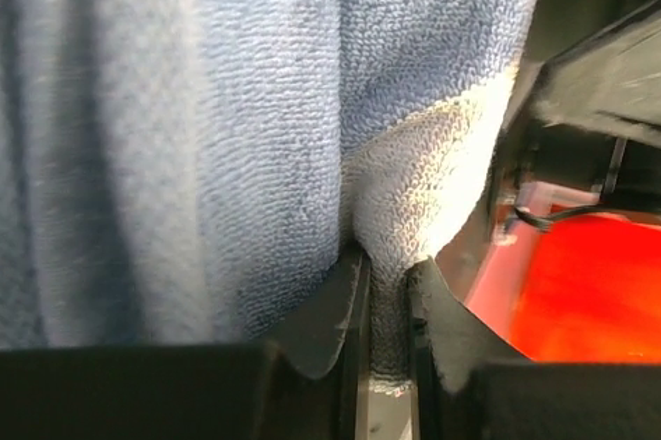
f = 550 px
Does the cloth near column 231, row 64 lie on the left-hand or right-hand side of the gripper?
Left
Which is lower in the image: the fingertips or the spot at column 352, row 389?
The spot at column 352, row 389
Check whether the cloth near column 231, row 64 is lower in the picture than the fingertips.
No
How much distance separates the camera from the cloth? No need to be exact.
4 inches
